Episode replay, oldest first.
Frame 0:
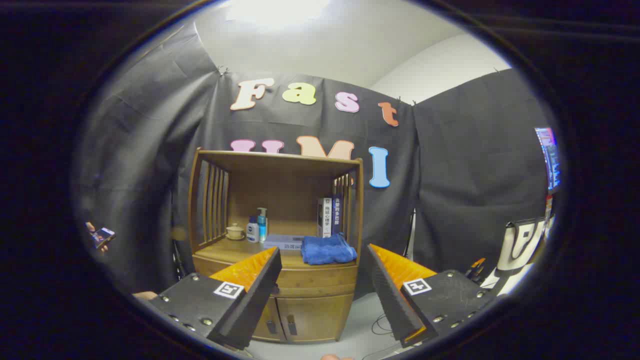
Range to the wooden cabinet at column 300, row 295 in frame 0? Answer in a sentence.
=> Measured from the camera, the wooden cabinet at column 300, row 295 in frame 0 is 0.411 m away.
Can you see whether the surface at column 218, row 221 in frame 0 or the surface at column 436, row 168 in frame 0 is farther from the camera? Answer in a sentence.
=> Comparing the surface at column 436, row 168 in frame 0 and the surface at column 218, row 221 in frame 0, the more distant object is the surface at column 436, row 168 in frame 0.
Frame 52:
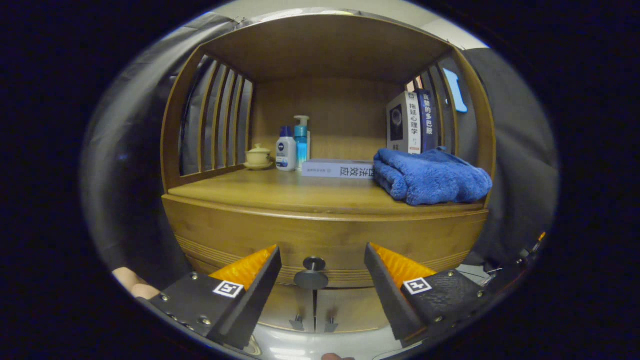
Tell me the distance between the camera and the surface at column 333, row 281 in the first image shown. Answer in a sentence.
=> The surface at column 333, row 281 in the first image shown appears at a camera distance of 0.439 m.
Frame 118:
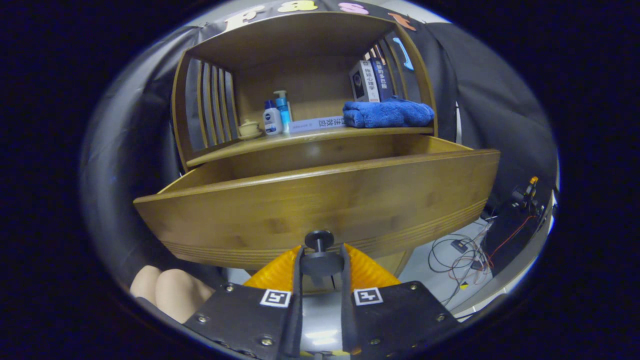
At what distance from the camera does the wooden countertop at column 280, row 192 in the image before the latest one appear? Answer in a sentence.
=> Looking through the camera, the wooden countertop at column 280, row 192 in the image before the latest one is about 0.228 m away.
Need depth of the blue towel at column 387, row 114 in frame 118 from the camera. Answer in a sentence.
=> The depth of the blue towel at column 387, row 114 in frame 118 is 0.251 m.
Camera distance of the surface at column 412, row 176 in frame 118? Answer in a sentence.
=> The distance between the lens and the surface at column 412, row 176 in frame 118 is 0.129 m.
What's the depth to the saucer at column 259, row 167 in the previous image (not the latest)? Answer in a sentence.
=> Along the camera's viewing axis, the saucer at column 259, row 167 in the previous image (not the latest) is 0.437 m out.
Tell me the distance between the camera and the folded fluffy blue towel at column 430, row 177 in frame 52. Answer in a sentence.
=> The photo places the folded fluffy blue towel at column 430, row 177 in frame 52 at a depth of 0.164 m.
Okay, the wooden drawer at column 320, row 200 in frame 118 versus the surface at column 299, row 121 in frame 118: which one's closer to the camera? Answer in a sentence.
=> In the comparison between the wooden drawer at column 320, row 200 in frame 118 and the surface at column 299, row 121 in frame 118, the closer to the camera is the wooden drawer at column 320, row 200 in frame 118.
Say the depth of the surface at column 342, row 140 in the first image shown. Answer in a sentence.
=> The distance from the camera to the surface at column 342, row 140 in the first image shown comes out to 1.016 m.
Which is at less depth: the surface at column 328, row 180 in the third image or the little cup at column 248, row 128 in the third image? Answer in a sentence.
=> Between the little cup at column 248, row 128 in the third image and the surface at column 328, row 180 in the third image, the nearer to the camera turns out to be the surface at column 328, row 180 in the third image.
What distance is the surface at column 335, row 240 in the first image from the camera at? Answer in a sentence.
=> The surface at column 335, row 240 in the first image has a depth from the camera of 0.573 m.
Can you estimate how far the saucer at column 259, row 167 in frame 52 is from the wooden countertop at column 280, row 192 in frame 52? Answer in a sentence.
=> In the real scene, the wooden countertop at column 280, row 192 in frame 52 and the saucer at column 259, row 167 in frame 52 are separated by 0.253 m, point to point.
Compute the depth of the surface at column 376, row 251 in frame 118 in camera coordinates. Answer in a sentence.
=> The estimated depth of the surface at column 376, row 251 in frame 118 from the camera is 0.160 m.
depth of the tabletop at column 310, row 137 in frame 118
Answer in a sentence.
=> Seen from the camera, the tabletop at column 310, row 137 in frame 118 lies at a depth of 0.268 m.
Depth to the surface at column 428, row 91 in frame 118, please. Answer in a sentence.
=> The z-distance from the camera to the surface at column 428, row 91 in frame 118 is 0.231 m.
